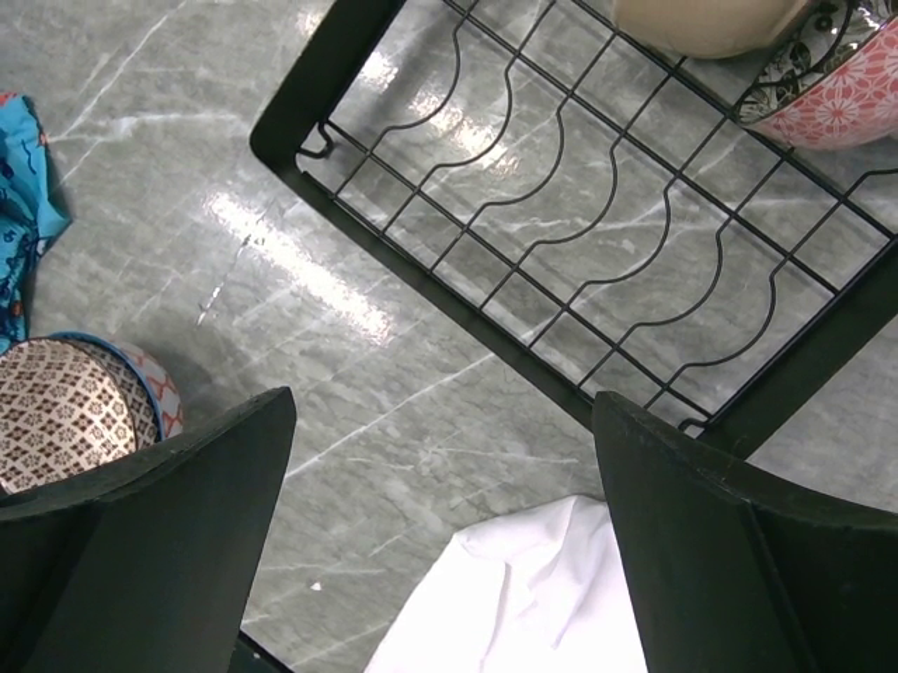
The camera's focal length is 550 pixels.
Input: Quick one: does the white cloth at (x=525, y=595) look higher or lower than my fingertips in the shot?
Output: The white cloth at (x=525, y=595) is lower in the shot.
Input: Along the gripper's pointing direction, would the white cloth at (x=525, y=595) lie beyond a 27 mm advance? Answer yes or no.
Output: No
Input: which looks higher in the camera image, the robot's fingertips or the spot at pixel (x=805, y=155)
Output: In the camera image, the spot at pixel (x=805, y=155) appears higher than the robot's fingertips.
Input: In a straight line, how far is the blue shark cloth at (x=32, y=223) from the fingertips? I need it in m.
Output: Estimated at 0.380 m.
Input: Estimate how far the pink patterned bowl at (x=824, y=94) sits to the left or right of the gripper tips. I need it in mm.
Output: My estimate is 139 mm right.
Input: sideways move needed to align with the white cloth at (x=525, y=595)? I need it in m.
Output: Maybe 0.047 m right.
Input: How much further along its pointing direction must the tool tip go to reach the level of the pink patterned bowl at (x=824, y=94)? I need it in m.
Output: Approx. 0.117 m.
